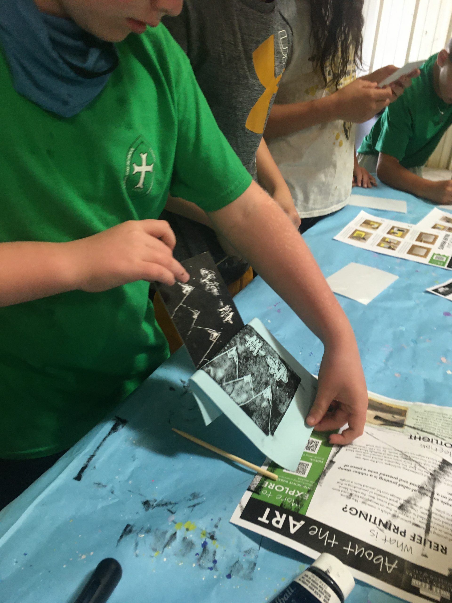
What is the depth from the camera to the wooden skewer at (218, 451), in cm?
47.9
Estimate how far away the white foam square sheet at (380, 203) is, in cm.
126.7
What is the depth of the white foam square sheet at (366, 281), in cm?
86.7
